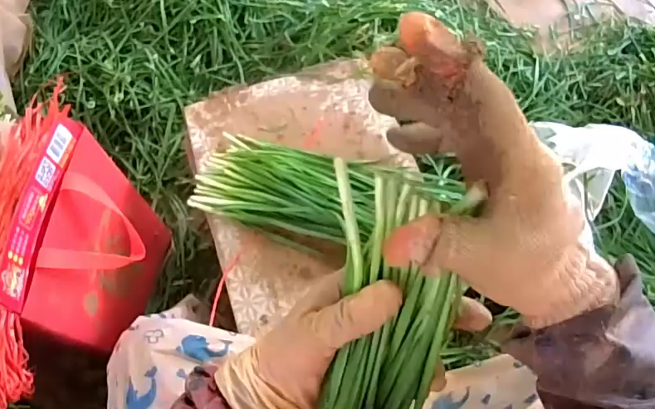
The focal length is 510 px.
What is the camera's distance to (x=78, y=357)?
36.34 inches

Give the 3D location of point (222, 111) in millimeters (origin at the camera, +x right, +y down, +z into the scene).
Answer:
(-170, -156, 817)

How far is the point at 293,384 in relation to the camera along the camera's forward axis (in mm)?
289

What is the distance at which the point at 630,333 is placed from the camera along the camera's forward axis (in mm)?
227

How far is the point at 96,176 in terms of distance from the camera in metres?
0.69

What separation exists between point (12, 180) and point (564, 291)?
0.67 meters

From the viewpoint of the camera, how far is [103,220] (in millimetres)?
742

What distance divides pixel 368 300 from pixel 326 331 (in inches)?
1.21

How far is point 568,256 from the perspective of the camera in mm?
232

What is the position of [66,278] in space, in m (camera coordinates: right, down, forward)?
(-0.372, 0.095, 0.654)

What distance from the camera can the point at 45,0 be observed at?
1268 mm

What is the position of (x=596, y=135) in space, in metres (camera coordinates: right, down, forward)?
(0.526, -0.151, 0.897)

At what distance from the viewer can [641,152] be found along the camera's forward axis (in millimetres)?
868

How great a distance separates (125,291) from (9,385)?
334mm

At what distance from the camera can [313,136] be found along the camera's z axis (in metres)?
0.79

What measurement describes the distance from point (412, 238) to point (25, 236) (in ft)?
1.80
